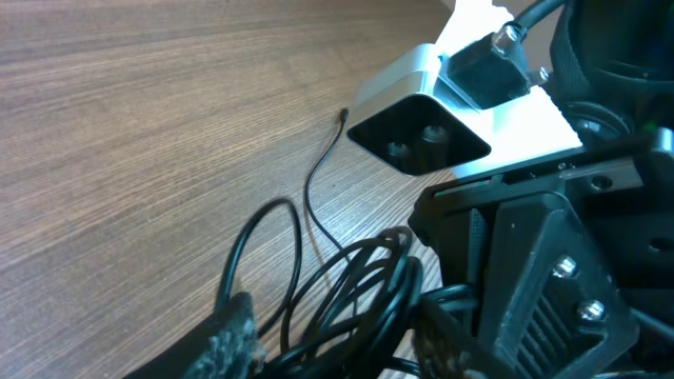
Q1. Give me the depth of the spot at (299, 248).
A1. 30.6 centimeters

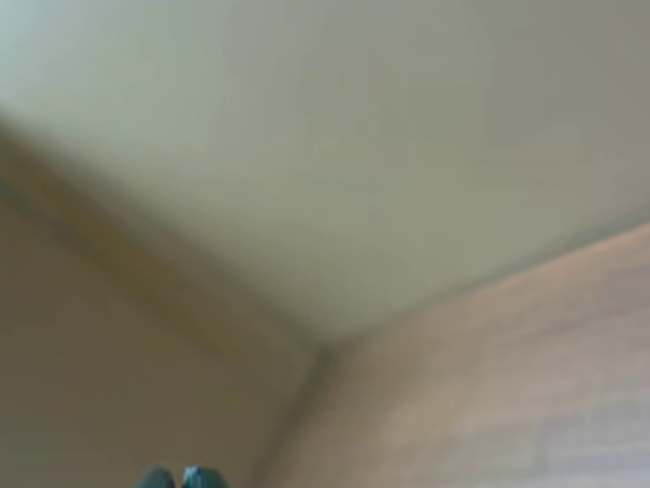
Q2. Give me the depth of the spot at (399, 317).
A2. 93.8 centimeters

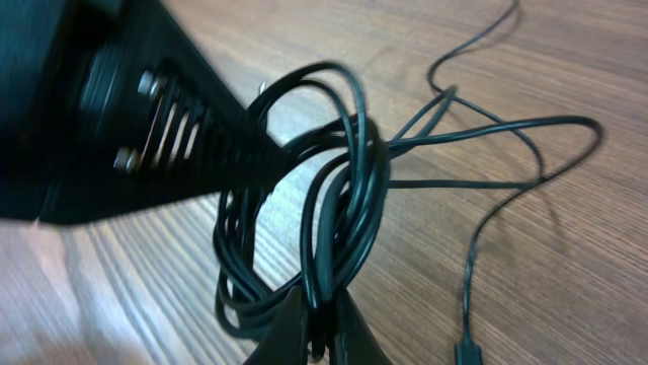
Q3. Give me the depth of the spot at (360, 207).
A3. 11.0 centimeters

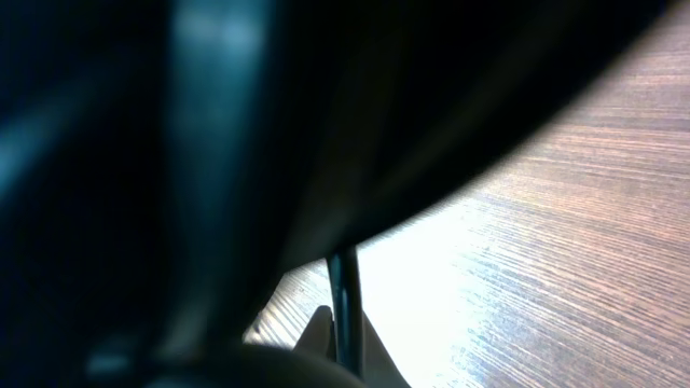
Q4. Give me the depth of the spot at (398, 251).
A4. 31.8 centimeters

